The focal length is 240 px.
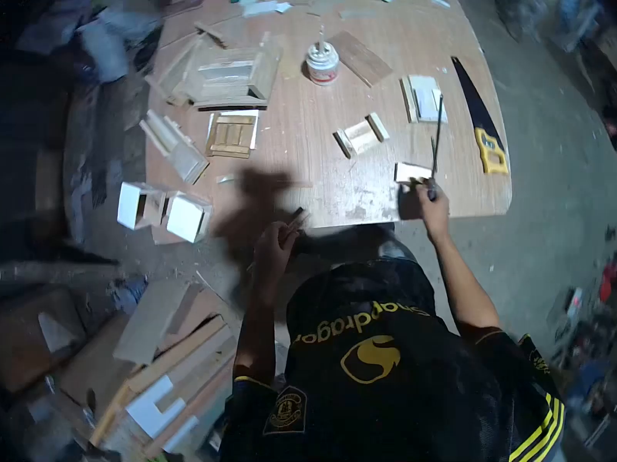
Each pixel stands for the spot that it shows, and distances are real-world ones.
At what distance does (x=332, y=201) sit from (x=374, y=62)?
0.435m

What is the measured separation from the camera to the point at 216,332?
1428 mm

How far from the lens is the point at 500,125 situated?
520 millimetres

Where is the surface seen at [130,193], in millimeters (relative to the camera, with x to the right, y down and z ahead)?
(-474, -103, 495)

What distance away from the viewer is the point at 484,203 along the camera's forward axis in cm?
57.2

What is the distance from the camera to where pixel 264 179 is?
24.97 inches

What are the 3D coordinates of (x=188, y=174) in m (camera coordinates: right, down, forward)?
(-0.335, -0.160, 0.588)

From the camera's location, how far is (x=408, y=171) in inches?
22.78

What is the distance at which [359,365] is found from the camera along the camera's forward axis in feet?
0.867

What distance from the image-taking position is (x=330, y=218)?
0.634 m

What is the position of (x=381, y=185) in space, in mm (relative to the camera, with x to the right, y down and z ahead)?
(194, -124, 608)

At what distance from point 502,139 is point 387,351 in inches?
29.20

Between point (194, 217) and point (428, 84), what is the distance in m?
0.742

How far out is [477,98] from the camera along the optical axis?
52.2 centimetres

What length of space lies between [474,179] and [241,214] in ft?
2.284

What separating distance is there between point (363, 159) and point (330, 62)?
10.87 inches

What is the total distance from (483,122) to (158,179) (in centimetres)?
106.4

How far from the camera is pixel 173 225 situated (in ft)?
1.976
